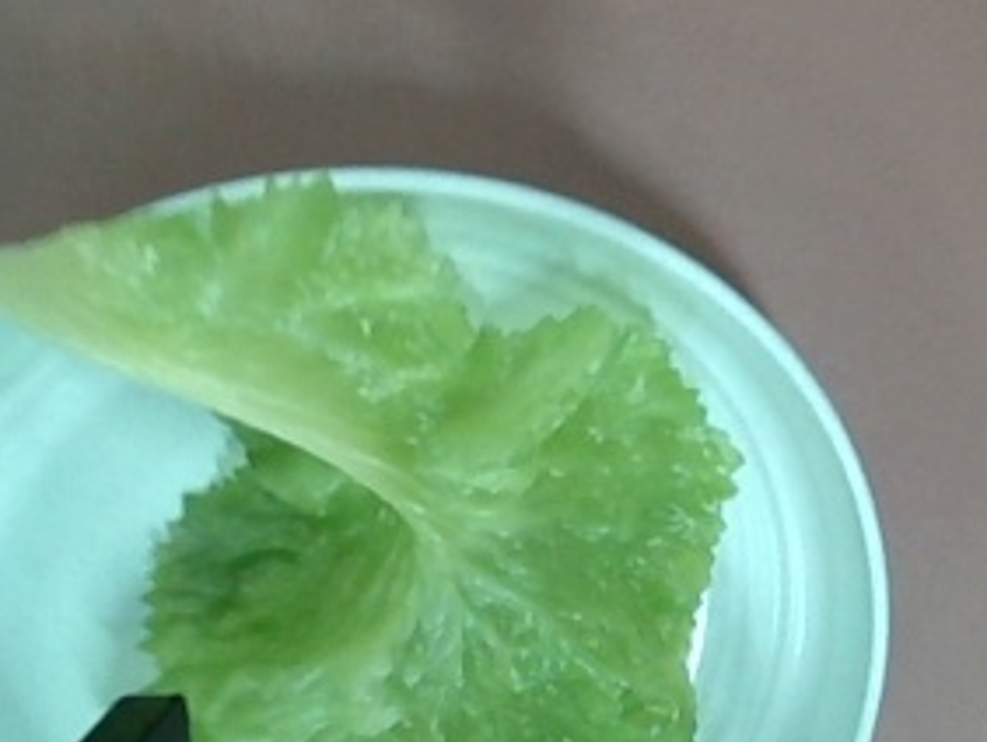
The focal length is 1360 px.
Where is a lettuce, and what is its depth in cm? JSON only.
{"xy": [421, 614], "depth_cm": 23.8}
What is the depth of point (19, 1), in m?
0.224
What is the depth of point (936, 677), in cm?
30.8
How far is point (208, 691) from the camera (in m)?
0.232
